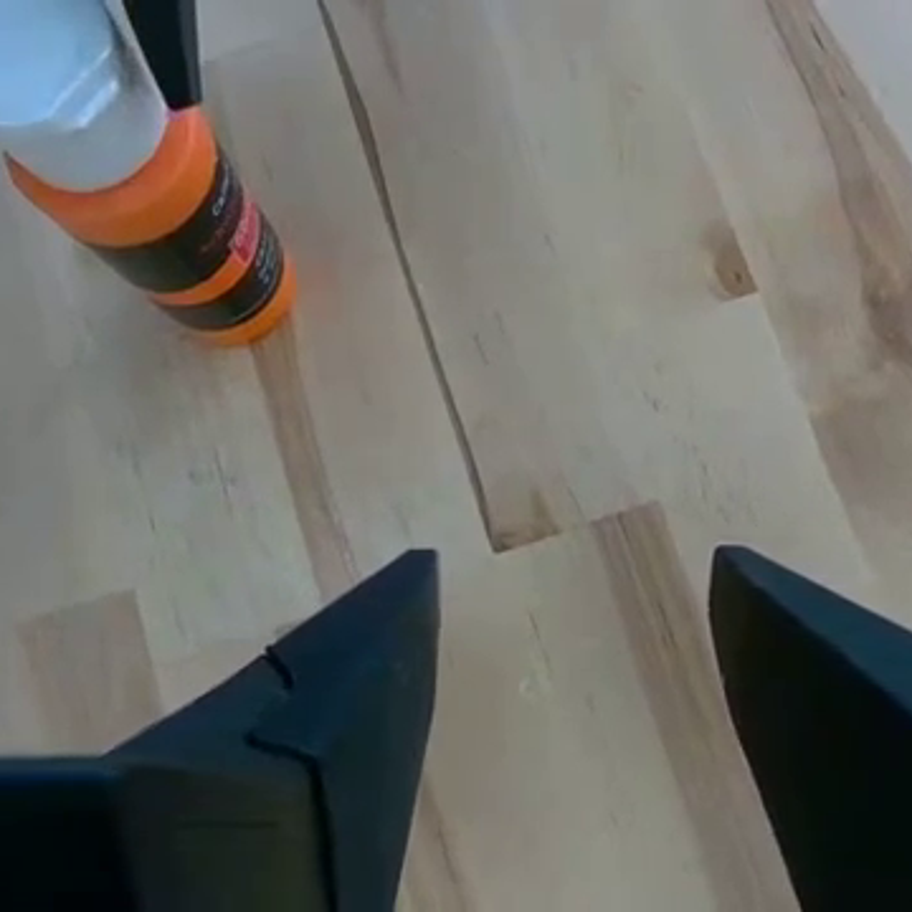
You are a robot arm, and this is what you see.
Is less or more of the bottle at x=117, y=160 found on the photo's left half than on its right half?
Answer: more
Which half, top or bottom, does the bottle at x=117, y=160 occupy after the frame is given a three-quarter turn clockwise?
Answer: bottom
